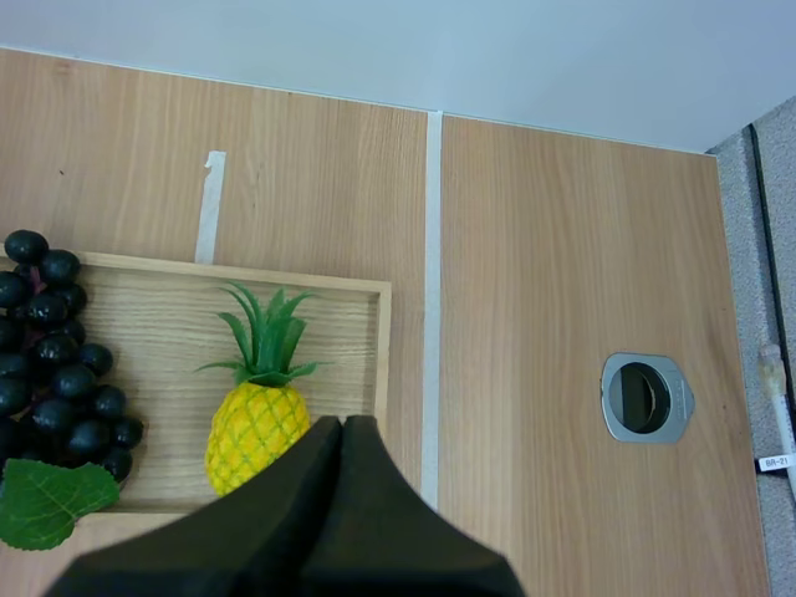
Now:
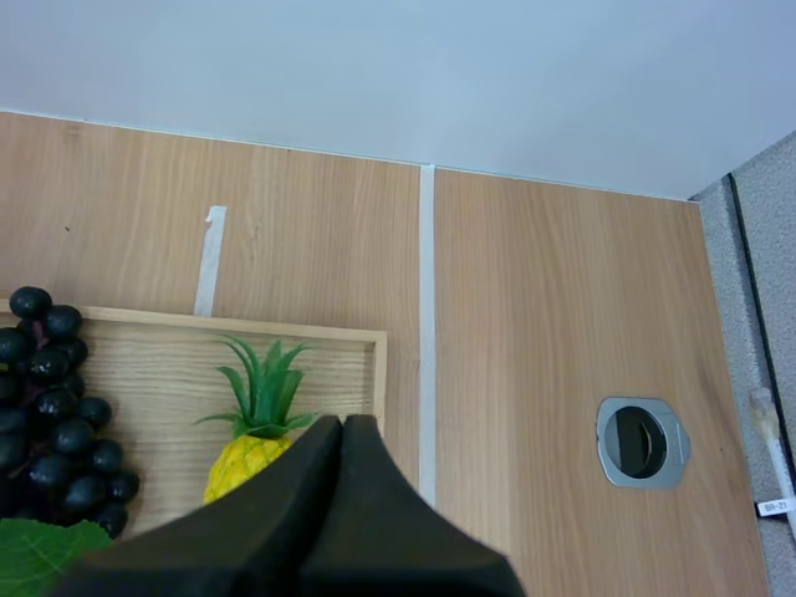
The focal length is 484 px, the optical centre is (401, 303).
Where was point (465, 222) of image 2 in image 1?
[473, 171]
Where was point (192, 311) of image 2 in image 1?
[192, 258]
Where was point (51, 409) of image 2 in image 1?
[52, 355]
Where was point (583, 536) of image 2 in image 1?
[584, 488]
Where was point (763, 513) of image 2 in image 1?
[763, 468]
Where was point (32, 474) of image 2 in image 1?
[36, 417]
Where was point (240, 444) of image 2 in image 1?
[243, 391]
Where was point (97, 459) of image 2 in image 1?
[100, 405]
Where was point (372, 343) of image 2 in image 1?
[376, 294]
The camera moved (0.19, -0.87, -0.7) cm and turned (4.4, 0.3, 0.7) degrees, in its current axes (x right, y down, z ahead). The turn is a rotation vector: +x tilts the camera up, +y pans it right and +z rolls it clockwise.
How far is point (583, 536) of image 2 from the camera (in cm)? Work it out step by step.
In image 1: (584, 488)
Lens distortion: small
Corrected for the turn = (584, 488) rotated by (-4.4, -0.3, -0.7) degrees = (590, 529)
Disparity in x = 590 - 583 = 7 px, too small to triangulate
Depth by eye ~ 35.2 cm
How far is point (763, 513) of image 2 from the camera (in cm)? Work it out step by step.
In image 1: (763, 468)
Lens distortion: small
Corrected for the turn = (763, 468) rotated by (-4.4, -0.3, -0.7) degrees = (772, 505)
Disparity in x = 772 - 763 = 9 px, too small to triangulate
Depth by eye ~ 35.2 cm
